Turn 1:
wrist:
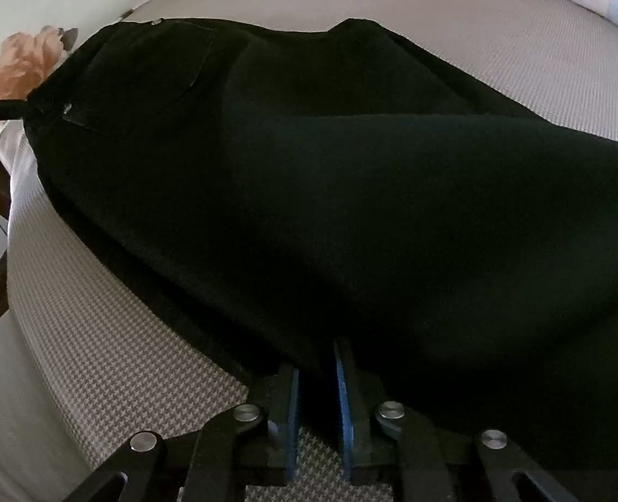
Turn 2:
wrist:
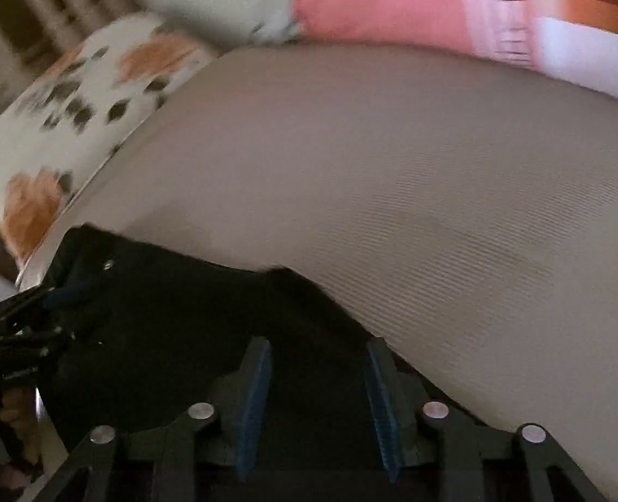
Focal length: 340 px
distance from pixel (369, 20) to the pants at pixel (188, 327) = 16.3 inches
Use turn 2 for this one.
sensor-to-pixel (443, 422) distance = 2.8 inches
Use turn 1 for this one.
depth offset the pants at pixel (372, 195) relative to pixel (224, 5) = -8.0 inches
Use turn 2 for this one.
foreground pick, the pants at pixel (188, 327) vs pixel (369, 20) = the pants at pixel (188, 327)
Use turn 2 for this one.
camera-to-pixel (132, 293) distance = 10.2 inches
